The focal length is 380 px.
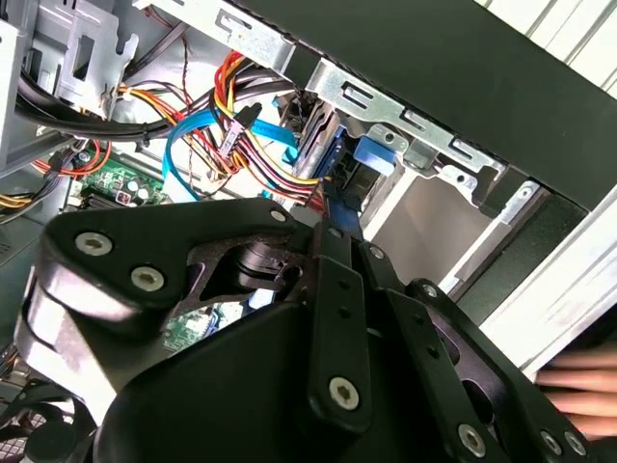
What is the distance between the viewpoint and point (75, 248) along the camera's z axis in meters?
0.067

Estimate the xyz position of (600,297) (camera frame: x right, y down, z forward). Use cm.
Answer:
(30.4, 7.0, 39.1)

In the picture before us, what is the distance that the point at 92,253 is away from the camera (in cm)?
6.8

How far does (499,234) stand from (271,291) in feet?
0.344

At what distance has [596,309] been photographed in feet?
1.304

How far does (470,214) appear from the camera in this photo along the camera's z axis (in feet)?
0.649

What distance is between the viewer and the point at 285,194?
0.553 feet

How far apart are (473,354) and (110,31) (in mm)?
254

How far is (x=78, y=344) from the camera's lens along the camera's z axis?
0.065m

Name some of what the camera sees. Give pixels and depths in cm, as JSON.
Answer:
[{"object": "disk", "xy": [336, 207], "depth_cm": 14.8}]

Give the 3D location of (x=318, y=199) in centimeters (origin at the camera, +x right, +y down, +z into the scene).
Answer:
(0.5, -1.3, 15.9)

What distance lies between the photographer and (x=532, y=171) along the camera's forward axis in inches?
5.69

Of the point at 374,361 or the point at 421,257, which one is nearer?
the point at 374,361

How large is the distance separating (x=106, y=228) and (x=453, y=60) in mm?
117

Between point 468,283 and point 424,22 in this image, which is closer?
point 424,22

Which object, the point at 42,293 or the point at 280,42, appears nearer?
the point at 42,293

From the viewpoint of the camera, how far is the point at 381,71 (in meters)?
0.129

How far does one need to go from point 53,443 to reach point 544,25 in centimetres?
51.8
